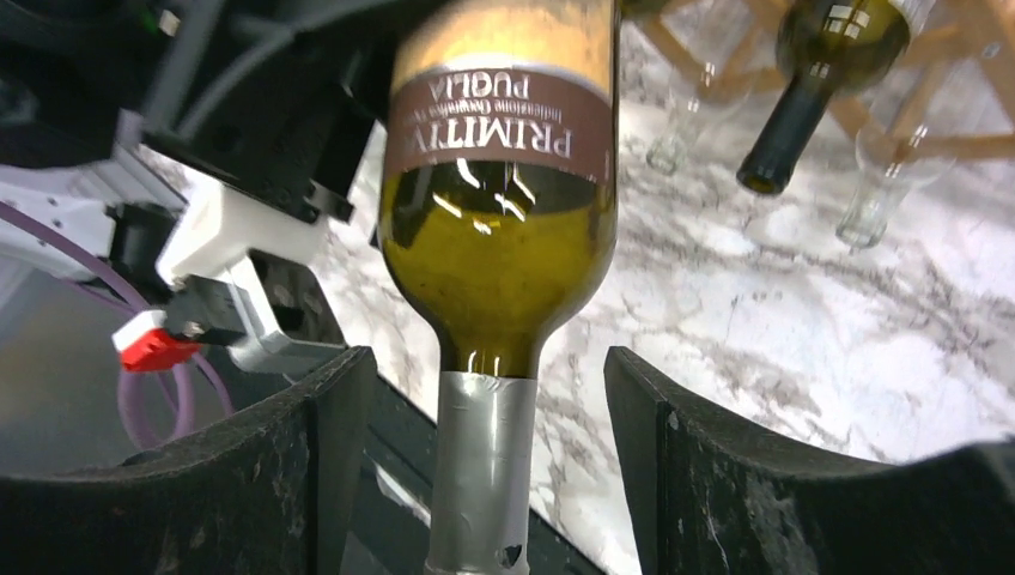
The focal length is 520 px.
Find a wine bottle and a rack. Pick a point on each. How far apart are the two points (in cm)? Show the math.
Wine bottle: at (498, 191), depth: about 13.0 cm
Rack: at (974, 35), depth: about 29.6 cm
Gap across the image: about 29.7 cm
Depth gap = 29.6 - 13.0 = 16.6 cm
Distance = sqrt(gap across the image^2 + depth gap^2) = sqrt(29.7^2 + 16.6^2) = 34.0 cm
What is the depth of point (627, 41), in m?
0.53
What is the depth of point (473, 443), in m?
0.13
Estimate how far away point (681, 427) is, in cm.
8.7
